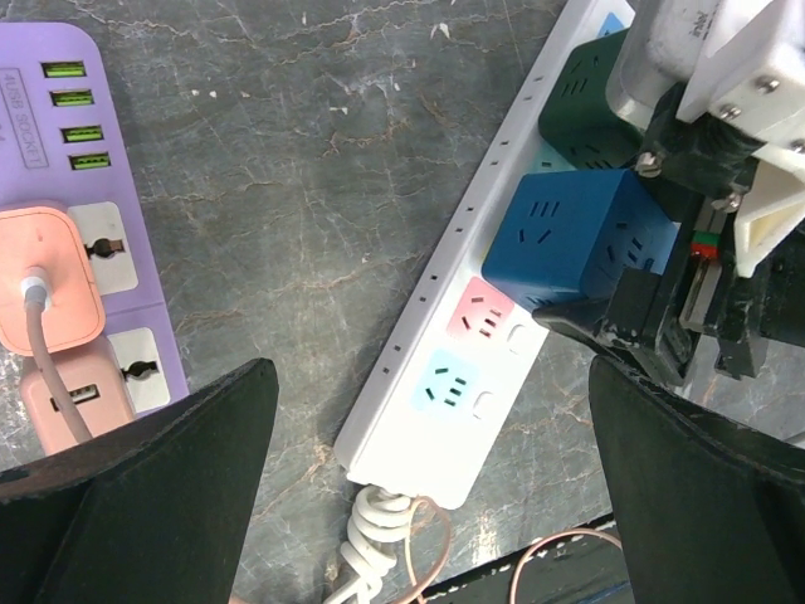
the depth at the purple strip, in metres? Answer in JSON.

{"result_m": 0.185}

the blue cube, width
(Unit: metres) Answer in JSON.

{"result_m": 0.082}

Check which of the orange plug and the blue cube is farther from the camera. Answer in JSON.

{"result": "blue cube"}

